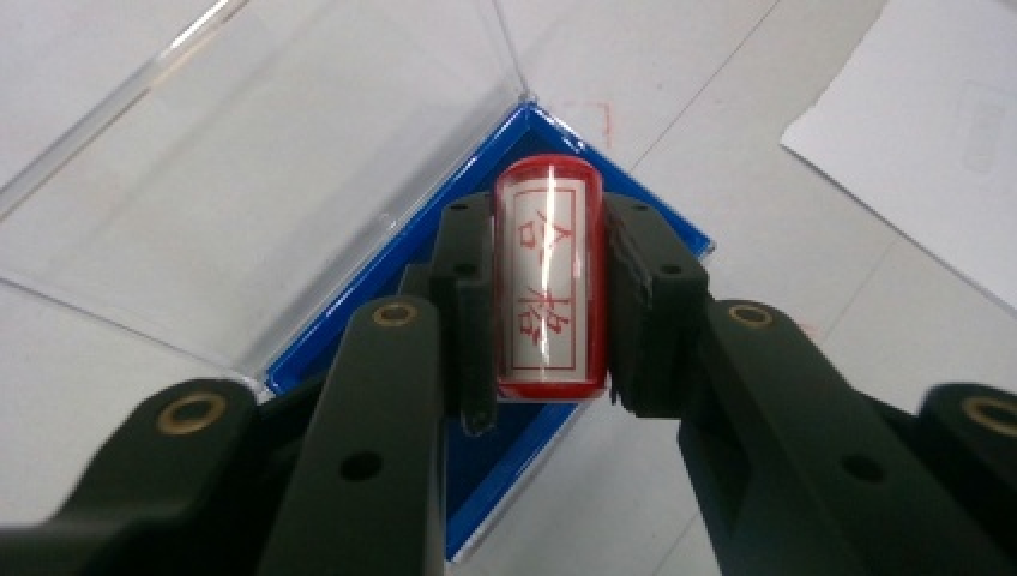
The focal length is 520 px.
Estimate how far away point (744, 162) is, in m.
0.20
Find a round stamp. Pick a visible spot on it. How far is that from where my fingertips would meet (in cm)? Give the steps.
Where the fingertips would meet: at (531, 265), depth ≈ 10.8 cm
Round stamp: at (548, 282), depth ≈ 10.0 cm
Forward = object depth - fingertip depth = 10.0 - 10.8 = -0.8 cm
Right of the fingertips ≈ 0.3 cm
Down from the fingertips ≈ 0.3 cm
Straight-line distance = √(forward² + right² + down²) = √((-0.8)² + 0.3² + 0.3²) = 0.9 cm
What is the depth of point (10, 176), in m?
0.20
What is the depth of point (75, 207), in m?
0.19
